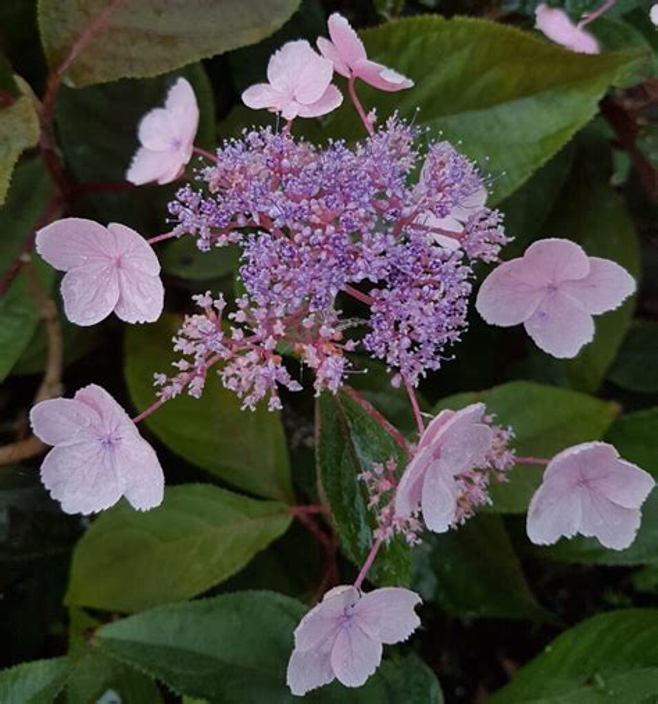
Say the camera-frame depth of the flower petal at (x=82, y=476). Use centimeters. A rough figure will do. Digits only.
28
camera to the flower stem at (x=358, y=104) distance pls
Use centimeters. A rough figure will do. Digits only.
30
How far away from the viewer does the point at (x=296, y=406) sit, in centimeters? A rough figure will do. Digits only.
39
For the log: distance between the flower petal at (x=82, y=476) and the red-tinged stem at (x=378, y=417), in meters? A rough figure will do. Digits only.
0.06
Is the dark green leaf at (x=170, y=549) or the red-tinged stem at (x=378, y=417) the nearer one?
red-tinged stem
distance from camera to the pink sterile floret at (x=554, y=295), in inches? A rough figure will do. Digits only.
12
